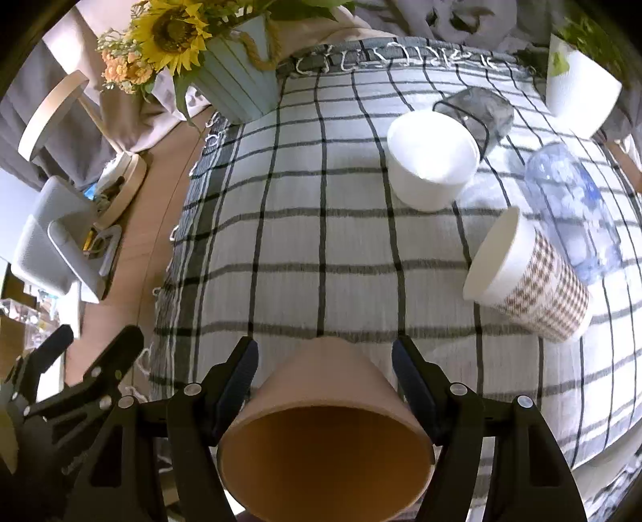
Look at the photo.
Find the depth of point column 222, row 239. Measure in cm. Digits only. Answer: 23.1
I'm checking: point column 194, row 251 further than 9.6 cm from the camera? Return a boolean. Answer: True
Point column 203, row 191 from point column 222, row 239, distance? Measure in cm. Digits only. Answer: 9.3
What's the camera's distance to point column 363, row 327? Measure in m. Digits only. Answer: 0.173
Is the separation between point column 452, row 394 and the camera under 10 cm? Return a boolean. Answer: True
